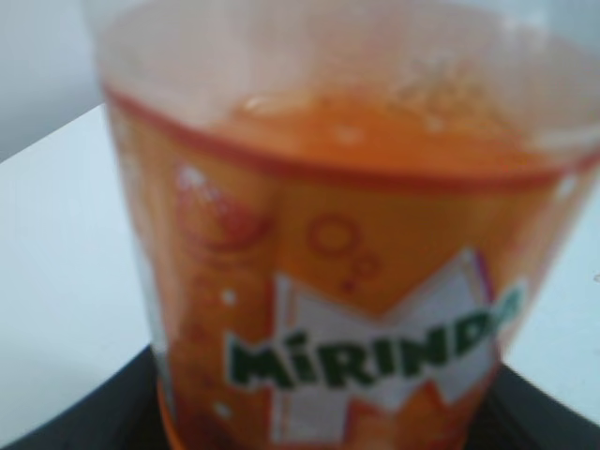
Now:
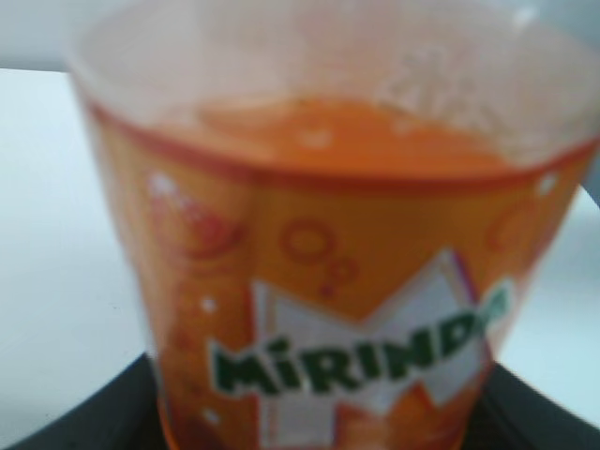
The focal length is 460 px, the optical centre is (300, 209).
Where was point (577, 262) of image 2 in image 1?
out of view
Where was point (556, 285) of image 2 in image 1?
out of view
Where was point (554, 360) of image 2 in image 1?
out of view
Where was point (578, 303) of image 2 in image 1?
out of view
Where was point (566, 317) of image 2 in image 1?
out of view
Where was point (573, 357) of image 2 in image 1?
out of view
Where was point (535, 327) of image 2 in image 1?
out of view
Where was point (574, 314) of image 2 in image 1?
out of view
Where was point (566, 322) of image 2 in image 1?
out of view
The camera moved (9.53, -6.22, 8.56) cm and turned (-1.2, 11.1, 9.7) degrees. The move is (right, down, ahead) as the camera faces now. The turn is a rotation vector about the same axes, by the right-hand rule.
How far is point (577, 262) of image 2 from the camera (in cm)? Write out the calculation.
Match in image 1: out of view, so can't triangulate
Estimated depth ≈ 19.8 cm
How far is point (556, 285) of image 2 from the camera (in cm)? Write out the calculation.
Match in image 1: out of view, so can't triangulate
Estimated depth ≈ 18.8 cm
